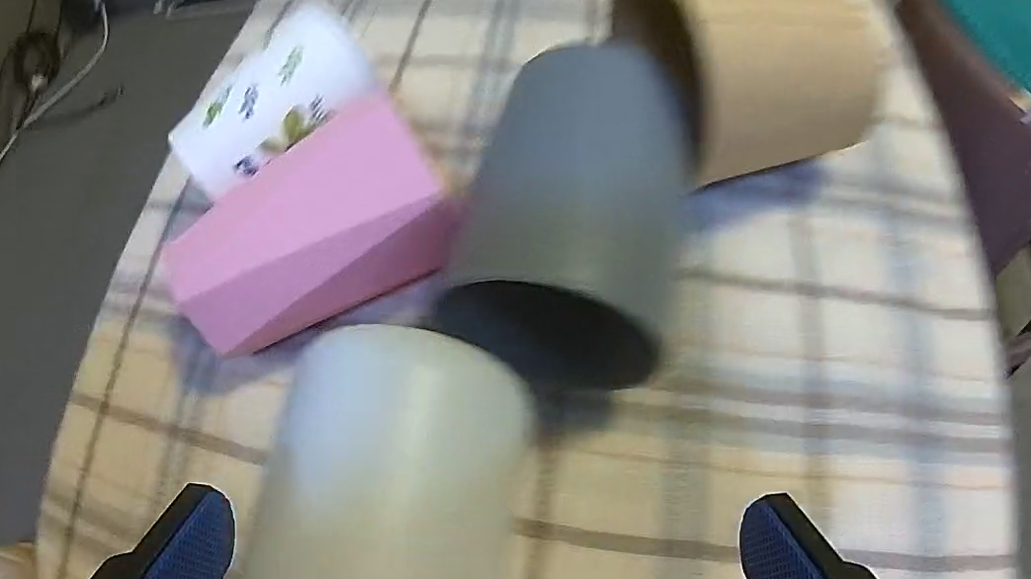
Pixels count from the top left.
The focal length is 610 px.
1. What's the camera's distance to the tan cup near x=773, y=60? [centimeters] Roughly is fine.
17cm
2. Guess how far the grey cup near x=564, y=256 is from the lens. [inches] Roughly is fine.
6in
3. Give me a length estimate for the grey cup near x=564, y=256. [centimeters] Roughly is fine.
12cm
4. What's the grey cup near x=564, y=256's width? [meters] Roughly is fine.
0.06m
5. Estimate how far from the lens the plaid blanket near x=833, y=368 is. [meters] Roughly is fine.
0.19m
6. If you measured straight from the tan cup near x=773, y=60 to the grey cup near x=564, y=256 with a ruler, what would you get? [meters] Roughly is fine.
0.10m
